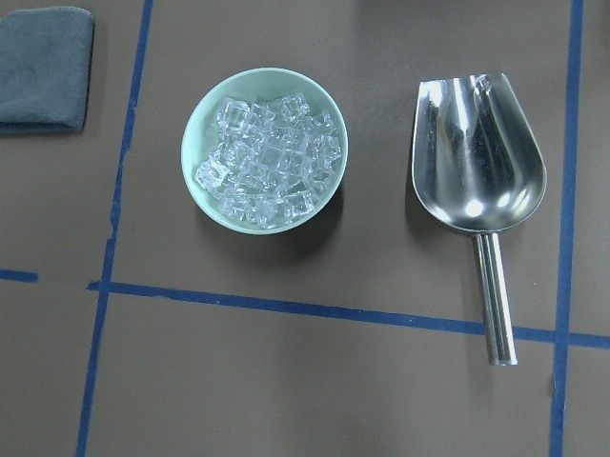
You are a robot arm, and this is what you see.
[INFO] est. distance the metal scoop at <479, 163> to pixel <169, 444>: 35.9 centimetres
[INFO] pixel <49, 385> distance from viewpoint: 41.4 centimetres
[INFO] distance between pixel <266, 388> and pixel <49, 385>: 21.0 centimetres
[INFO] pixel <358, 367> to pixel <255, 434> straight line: 10.6 centimetres
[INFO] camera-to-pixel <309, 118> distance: 36.6 centimetres
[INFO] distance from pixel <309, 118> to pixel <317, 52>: 8.5 centimetres
